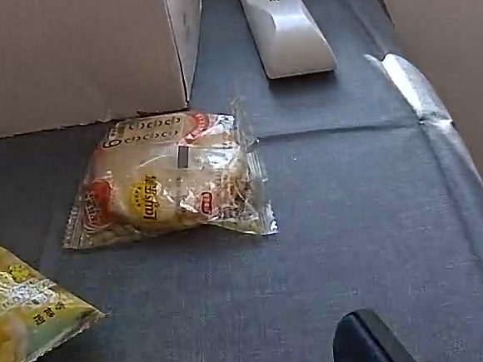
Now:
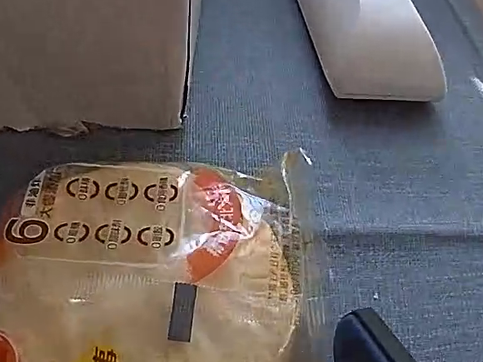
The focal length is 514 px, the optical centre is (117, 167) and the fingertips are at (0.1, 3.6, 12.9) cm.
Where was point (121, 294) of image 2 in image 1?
[155, 155]
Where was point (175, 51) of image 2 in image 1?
[172, 62]
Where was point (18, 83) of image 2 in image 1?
[100, 92]
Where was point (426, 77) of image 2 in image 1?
[322, 59]
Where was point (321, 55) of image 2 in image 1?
[263, 59]
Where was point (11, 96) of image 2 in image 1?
[97, 100]
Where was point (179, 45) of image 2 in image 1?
[173, 59]
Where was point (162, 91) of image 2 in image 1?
[174, 88]
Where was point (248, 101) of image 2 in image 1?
[224, 89]
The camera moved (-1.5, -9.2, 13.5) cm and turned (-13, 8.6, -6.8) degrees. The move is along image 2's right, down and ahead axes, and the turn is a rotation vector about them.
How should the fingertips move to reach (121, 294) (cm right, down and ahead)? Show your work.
In image 1: (155, 155)
Lens distortion: small
Without the rotation = (155, 155) rotated by (13, -8.6, 6.8) degrees = (86, 36)
Parallax in y = 36 − 294 = -258 px
Pixels from centre = 36 − 167 = -131 px
Depth = (focal length × move down − pixels from centre × move ahead) / parallax = (514 × (-9.2) − (-131) × 13.5) / (-258) = (-4728.8 − (-1768.5)) / (-258) = -2960.3 / (-258) = 11.5 cm
Right of the camera = (x − centre x) × depth / focal length = (121 − 117) × 11.5 / 514 = 0.1 cm
Down from the camera = (y − centre y) × depth / focal length = (294 − 167) × 11.5 / 514 = 2.8 cm
Offset = (right, down, depth) − fingertips = (0.1, 2.8, 11.5) − (0.1, 3.6, 12.9) = (0.0, -0.8, -1.4) cm
Between the fingers? maybe
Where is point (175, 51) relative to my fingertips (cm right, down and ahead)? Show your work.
In image 1: (172, 62)
Lens distortion: small
Without the rotation = (172, 62) rotated by (13, -8.6, 6.8) degrees = (116, -63)
Parallax in y = -63 − 51 = -114 px
Pixels from centre = -63 − 167 = -230 px
Depth = (focal length × move down − pixels from centre × move ahead) / parallax = (514 × (-9.2) − (-230) × 13.5) / (-114) = (-4728.8 − (-3105)) / (-114) = -1623.8 / (-114) = 14.2 cm
Right of the camera = (x − centre x) × depth / focal length = (175 − 117) × 14.2 / 514 = 1.6 cm
Down from the camera = (y − centre y) × depth / focal length = (51 − 167) × 14.2 / 514 = -3.2 cm
Offset = (right, down, depth) − fingertips = (1.6, -3.2, 14.2) − (0.1, 3.6, 12.9) = (1.5, -6.8, 1.3) cm
Between the fingers? no
